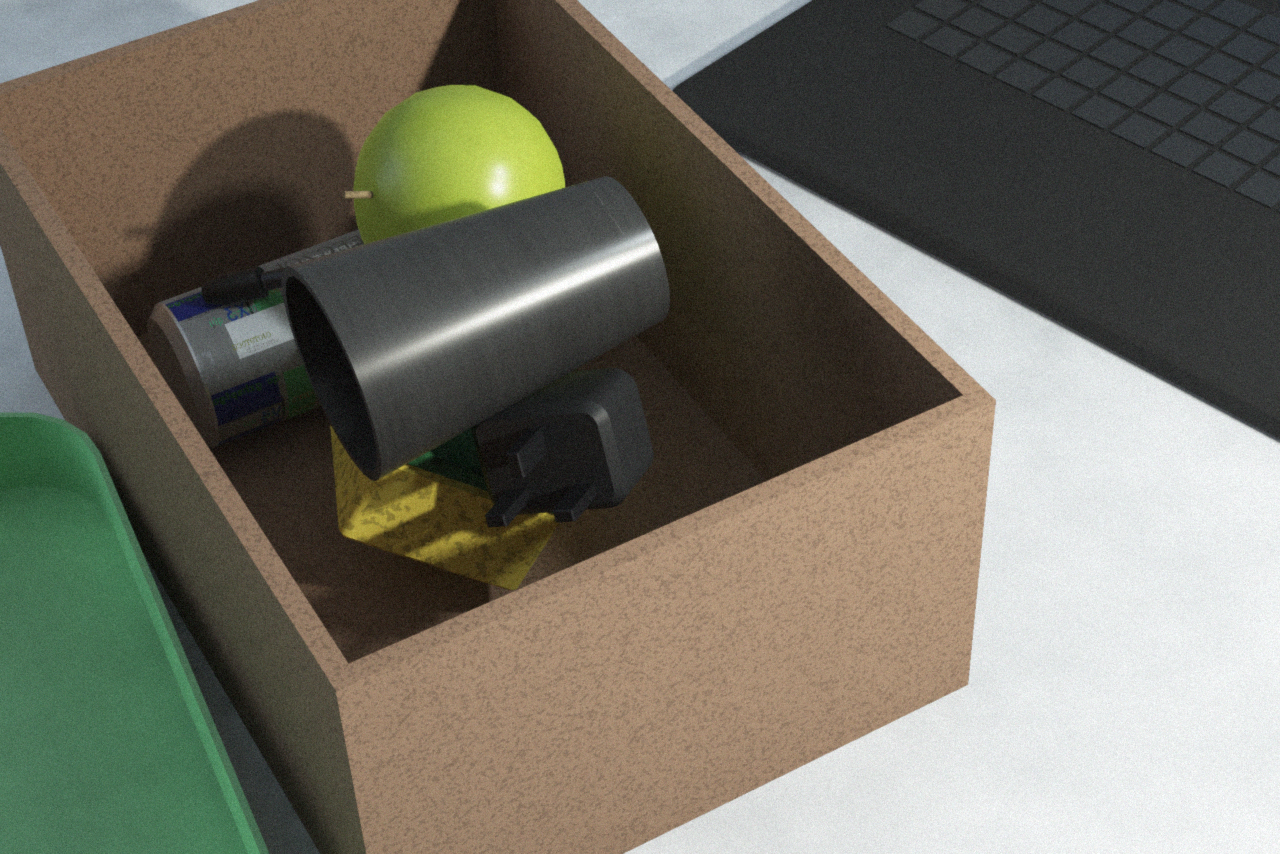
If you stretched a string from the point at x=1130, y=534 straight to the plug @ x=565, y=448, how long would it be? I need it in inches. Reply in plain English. From the point at x=1130, y=534 to the plug @ x=565, y=448 it is 8.1 inches.
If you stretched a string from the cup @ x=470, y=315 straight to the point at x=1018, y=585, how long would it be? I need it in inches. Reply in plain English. From the cup @ x=470, y=315 to the point at x=1018, y=585 it is 8.5 inches.
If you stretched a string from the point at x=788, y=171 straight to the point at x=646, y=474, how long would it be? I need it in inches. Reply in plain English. From the point at x=788, y=171 to the point at x=646, y=474 it is 6.9 inches.
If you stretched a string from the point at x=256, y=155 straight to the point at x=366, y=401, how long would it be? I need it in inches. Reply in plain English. From the point at x=256, y=155 to the point at x=366, y=401 it is 8.9 inches.
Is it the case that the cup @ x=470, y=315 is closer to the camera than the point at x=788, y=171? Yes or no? Yes.
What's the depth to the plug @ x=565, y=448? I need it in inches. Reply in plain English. From the viewpoint of this photo, the plug @ x=565, y=448 is 26.7 inches away.
